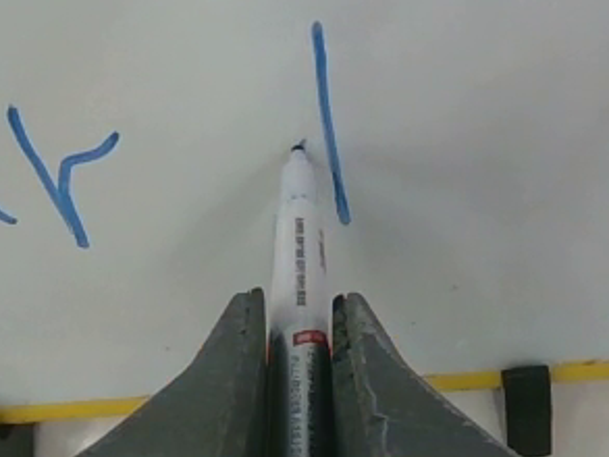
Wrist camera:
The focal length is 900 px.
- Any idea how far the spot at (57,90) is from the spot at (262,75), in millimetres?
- approx 50 mm
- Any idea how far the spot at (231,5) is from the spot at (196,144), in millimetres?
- approx 38 mm
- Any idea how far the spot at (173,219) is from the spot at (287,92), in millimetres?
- approx 48 mm
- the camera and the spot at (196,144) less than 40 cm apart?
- yep
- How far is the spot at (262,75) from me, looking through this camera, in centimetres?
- Maybe 21.8 cm.
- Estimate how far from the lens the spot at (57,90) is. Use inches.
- The spot at (57,90) sits about 8.6 in away.
